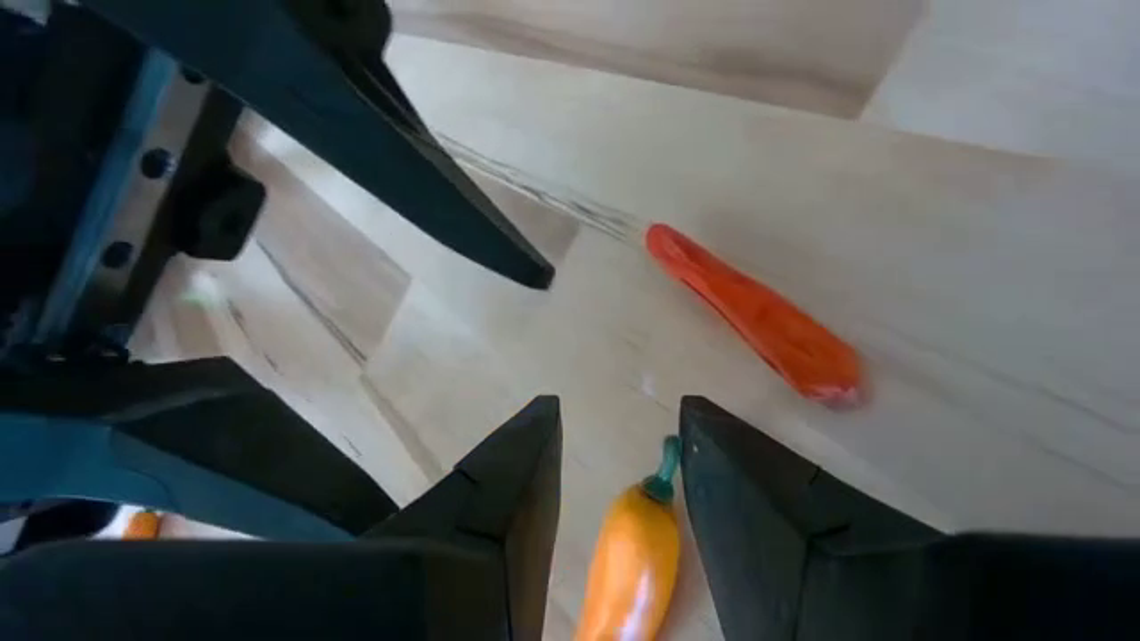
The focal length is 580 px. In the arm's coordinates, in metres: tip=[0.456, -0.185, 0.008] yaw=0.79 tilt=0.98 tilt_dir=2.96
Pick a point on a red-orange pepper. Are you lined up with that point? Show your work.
Red-orange pepper: at (757, 319)
Spot straight below the gripper: (667, 438)
Offset right in the picture: about 0.026 m
Offset up in the picture: about 0.017 m
Picture right, in the arm's axes = (cos(yaw), sin(yaw)) = (cos(0.79), sin(0.79)) = (0.704, 0.710)
Picture up, in the arm's axes = (-sin(yaw), cos(yaw)) = (-0.710, 0.704)
Move = offset right * picture right + offset up * picture up = 0.026 * (0.704, 0.710) + 0.017 * (-0.710, 0.704) = (0.006, 0.030) m
New position = tip + move = (0.456, -0.185) + (0.006, 0.030) = (0.462, -0.155) m
Distance to move = sqrt(0.006^2 + 0.030^2) = 0.031 m
Lined up (within 0.02 m)? 0.031 >= 0.02, so no
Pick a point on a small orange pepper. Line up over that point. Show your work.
Small orange pepper: at (635, 556)
Spot straight below the gripper: (667, 438)
Offset right in the picture: about -0.004 m
Offset up in the picture: about -0.023 m
Picture right, in the arm's axes = (cos(yaw), sin(yaw)) = (cos(0.79), sin(0.79)) = (0.704, 0.710)
Picture up, in the arm's axes = (-sin(yaw), cos(yaw)) = (-0.710, 0.704)
Move = offset right * picture right + offset up * picture up = -0.004 * (0.704, 0.710) + (-0.023) * (-0.710, 0.704) = (0.014, -0.019) m
New position = tip + move = (0.456, -0.185) + (0.014, -0.019) = (0.470, -0.204) m
Distance to move = sqrt(0.014^2 + (-0.019)^2) = 0.024 m
Lined up before moving (within 0.02 m)? 0.024 >= 0.02, so no
